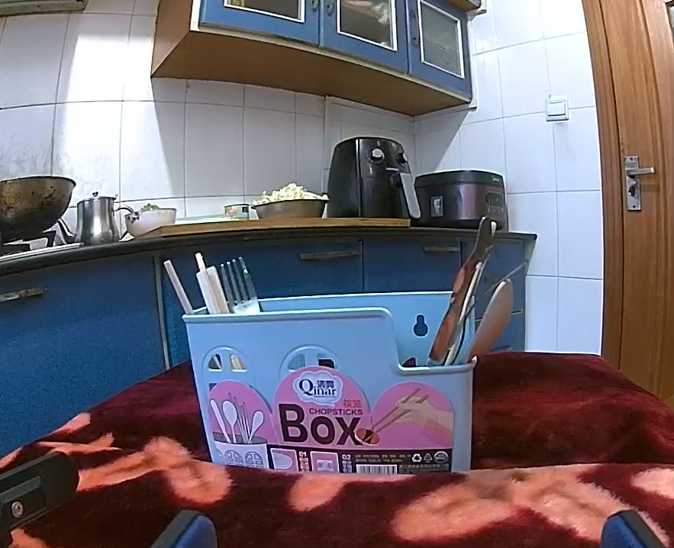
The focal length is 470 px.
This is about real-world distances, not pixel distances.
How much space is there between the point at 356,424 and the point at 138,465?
0.545 feet

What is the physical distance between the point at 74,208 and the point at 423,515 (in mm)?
1170

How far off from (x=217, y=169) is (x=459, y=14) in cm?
110.7

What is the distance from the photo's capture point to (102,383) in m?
0.69

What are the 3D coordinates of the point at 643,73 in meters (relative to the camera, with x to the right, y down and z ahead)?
(0.931, -0.718, 1.187)

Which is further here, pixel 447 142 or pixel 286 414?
pixel 447 142

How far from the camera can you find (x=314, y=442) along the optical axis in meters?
0.28

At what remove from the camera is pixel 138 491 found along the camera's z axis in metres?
0.26

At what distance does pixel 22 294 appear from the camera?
0.60 metres

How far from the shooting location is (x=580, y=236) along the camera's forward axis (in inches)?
55.36

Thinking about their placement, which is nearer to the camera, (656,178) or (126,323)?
(126,323)

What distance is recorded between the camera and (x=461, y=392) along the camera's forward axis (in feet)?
0.87

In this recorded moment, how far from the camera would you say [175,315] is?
78.5 cm

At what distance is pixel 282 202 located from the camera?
3.902ft

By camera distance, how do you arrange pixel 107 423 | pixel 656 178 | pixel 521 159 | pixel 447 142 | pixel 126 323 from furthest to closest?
pixel 447 142
pixel 521 159
pixel 656 178
pixel 126 323
pixel 107 423

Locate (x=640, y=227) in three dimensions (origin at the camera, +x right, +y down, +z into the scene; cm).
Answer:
(92.5, -19.4, 124.1)

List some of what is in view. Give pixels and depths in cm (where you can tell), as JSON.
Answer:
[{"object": "fork", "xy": [239, 288]}, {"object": "air fryer", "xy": [367, 179], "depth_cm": 133.8}]

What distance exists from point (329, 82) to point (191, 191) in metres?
0.57
